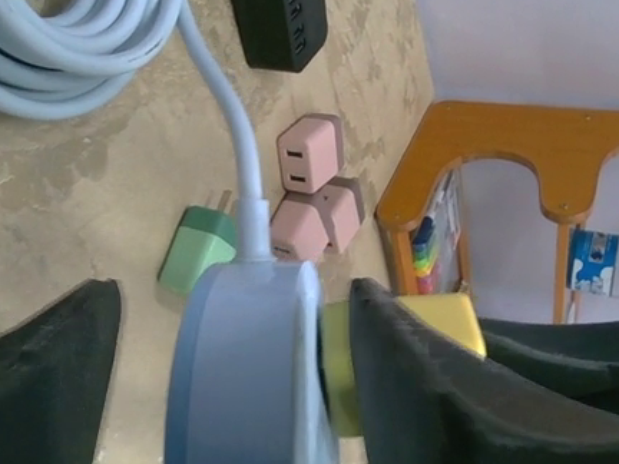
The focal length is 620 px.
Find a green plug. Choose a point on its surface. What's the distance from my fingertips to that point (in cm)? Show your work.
Where the fingertips would meet: pixel (231, 292), depth ≈ 14.8 cm
Green plug: pixel (207, 235), depth ≈ 32.0 cm
Ahead = object depth - fingertip depth = 32.0 - 14.8 = 17.2 cm
Right of the fingertips ≈ -2.2 cm
Down from the fingertips ≈ 0.0 cm
Distance = √(ahead² + right² + down²) = √(17.2² + (-2.2)² + 0.0²) = 17.3 cm
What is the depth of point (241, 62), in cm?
36.1
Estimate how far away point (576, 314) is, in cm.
77.1
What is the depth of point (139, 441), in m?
0.327
